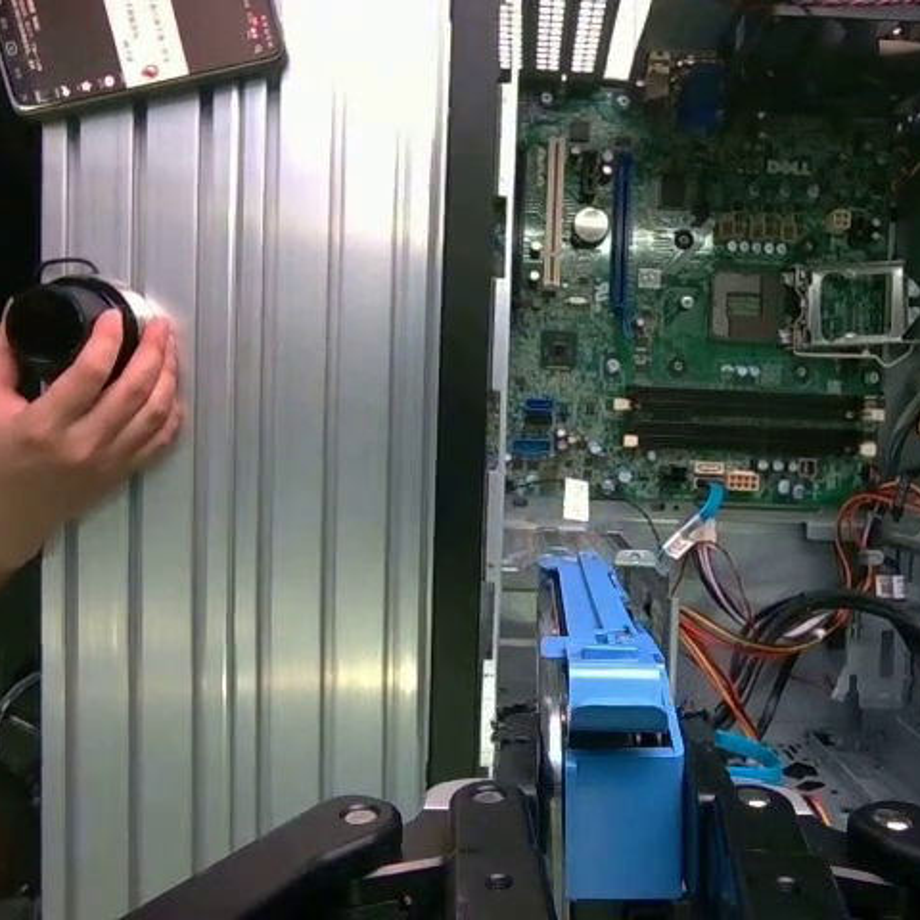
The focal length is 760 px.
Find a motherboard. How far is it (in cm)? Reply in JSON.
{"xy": [675, 219], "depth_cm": 45.1}
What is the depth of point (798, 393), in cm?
45.7
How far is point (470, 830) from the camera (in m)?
0.10
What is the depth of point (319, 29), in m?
0.46
